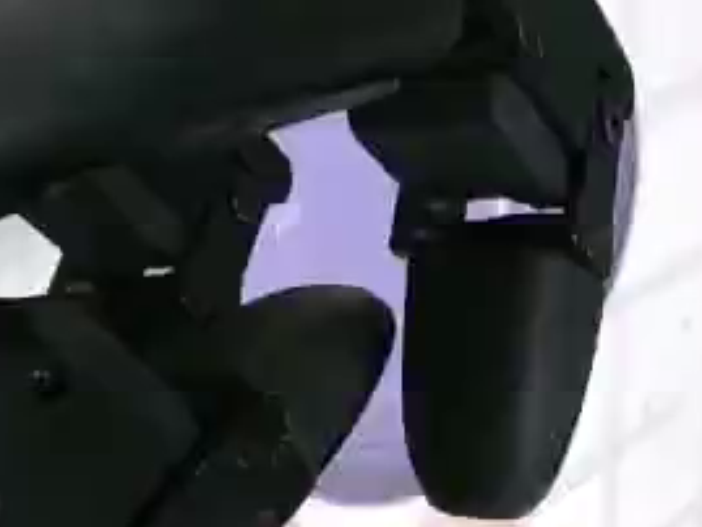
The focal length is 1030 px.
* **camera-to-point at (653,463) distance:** 47.5 cm.
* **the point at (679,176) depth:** 43.5 cm.
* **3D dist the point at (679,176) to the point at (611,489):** 14.5 cm.
